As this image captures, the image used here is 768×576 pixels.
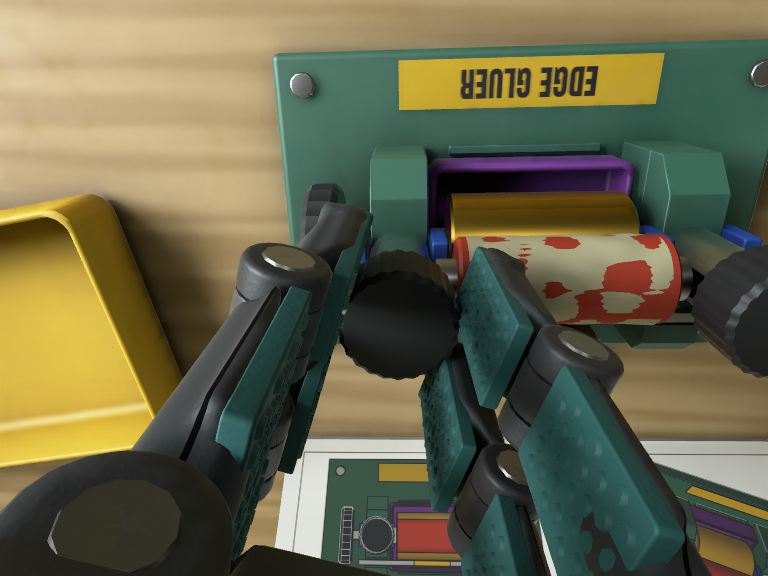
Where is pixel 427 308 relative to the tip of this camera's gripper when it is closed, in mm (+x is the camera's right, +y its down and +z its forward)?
(8, -8, 0)

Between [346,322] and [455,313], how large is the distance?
28 millimetres

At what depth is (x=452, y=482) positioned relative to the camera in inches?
4.34

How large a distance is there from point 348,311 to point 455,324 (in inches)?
1.10

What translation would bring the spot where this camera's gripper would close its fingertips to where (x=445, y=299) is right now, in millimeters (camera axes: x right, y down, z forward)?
(12, -10, 0)

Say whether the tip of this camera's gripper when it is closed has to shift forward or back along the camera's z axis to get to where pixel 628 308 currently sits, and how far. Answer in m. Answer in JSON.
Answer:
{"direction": "forward", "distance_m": 0.020}

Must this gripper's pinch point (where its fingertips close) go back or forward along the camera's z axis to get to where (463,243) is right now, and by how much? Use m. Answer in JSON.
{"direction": "forward", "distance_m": 0.025}

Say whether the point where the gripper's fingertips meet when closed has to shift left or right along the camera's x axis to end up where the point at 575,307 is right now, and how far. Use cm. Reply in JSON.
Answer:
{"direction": "right", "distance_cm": 5.3}

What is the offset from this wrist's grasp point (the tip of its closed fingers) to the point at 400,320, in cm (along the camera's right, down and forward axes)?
(0.1, -0.5, 0.2)

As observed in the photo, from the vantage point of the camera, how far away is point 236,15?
7.96 inches

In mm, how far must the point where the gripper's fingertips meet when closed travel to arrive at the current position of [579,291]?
58

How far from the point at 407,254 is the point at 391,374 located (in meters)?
0.033

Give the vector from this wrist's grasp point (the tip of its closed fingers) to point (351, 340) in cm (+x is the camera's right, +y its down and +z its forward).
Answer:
(-1.2, 0.1, 0.5)

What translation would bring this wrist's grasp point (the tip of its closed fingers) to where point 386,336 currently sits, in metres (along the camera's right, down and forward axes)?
(-0.003, -0.001, 0.004)

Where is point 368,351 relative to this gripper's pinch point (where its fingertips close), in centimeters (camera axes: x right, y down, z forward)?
(-0.7, 0.4, 0.6)

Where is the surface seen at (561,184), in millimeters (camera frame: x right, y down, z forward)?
(73, -42, 207)

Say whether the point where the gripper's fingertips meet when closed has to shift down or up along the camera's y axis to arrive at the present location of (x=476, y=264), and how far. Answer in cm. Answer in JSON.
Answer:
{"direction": "up", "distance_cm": 1.9}

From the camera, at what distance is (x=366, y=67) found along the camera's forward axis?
0.197 meters

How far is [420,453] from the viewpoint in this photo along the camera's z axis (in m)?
0.270

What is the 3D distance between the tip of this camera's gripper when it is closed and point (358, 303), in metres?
0.014
